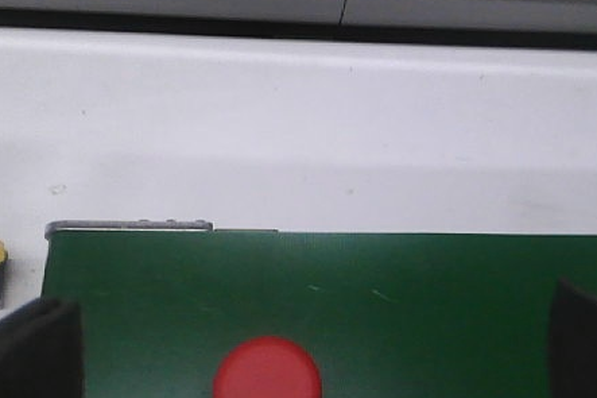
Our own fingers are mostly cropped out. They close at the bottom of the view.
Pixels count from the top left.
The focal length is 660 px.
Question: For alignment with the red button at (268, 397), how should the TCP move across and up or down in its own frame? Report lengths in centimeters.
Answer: Shift 1.4 cm to the left and 7.1 cm down.

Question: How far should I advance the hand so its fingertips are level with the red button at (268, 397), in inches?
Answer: Around 3.4 in forward.

